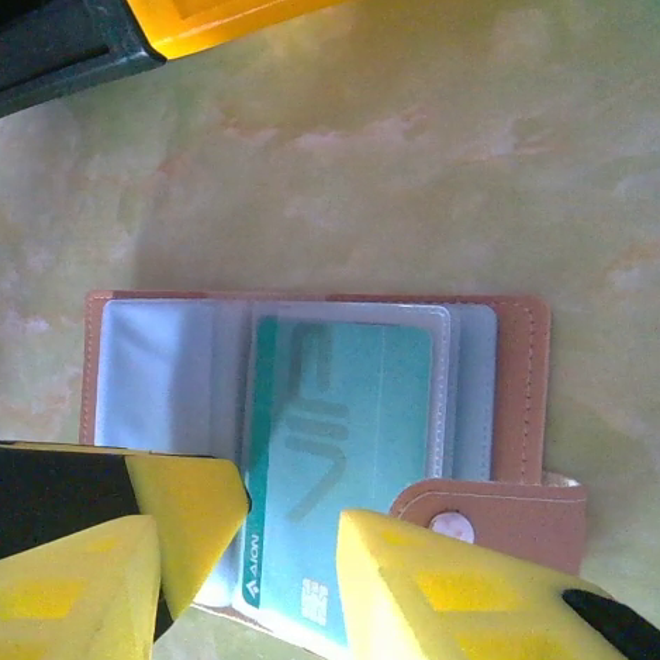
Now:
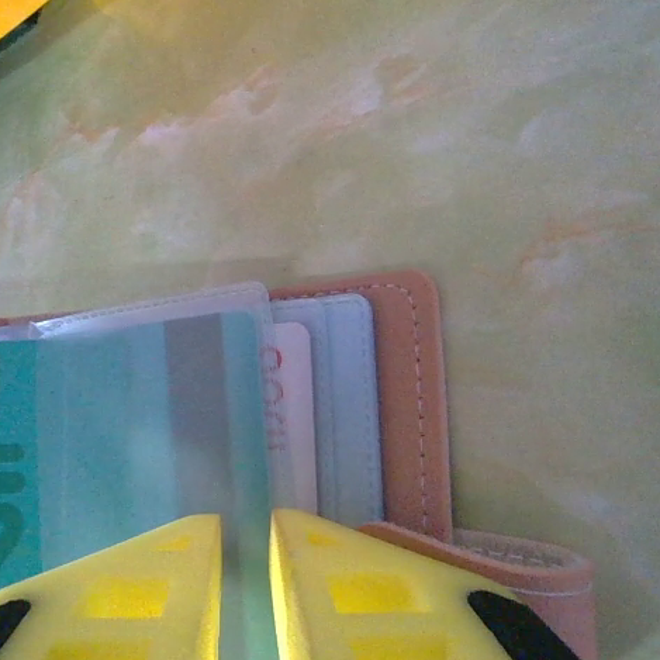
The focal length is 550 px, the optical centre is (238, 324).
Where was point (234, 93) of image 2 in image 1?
[389, 120]
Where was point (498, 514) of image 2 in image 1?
[572, 433]
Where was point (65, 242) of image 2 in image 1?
[212, 215]
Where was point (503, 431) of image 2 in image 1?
[581, 380]
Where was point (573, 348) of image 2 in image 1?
[636, 329]
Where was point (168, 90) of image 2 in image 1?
[327, 107]
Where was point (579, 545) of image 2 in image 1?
[625, 452]
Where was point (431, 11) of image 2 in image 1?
[560, 90]
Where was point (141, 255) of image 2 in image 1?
[290, 233]
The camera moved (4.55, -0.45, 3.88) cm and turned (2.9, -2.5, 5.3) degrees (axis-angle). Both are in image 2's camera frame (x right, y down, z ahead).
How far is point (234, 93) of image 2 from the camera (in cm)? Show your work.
Same point in image 1: (389, 120)
Lens distortion: small
Without the rotation = (389, 120) rotated by (-2.9, 2.5, -5.3) degrees = (394, 135)
Shift in x = 394 - 234 = 160 px
Pixels from centre = 394 - 238 = 156 px
Depth = (focal length * move right - pixels from centre * move ahead) / shift = (550 * 4.55 - 156 * 3.88) / 160 = (2502.5 - 605.28) / 160 = 1897.22 / 160 = 11.9 cm
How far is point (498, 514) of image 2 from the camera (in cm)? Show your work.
Same point in image 1: (572, 433)
Lens distortion: small
Without the rotation = (572, 433) rotated by (-2.9, 2.5, -5.3) degrees = (620, 432)
Shift in x = 620 - 498 = 122 px
Pixels from centre = 620 - 238 = 382 px
Depth = (focal length * move right - pixels from centre * move ahead) / shift = (550 * 4.55 - 382 * 3.88) / 122 = (2502.5 - 1482.16) / 122 = 1020.34 / 122 = 8.4 cm
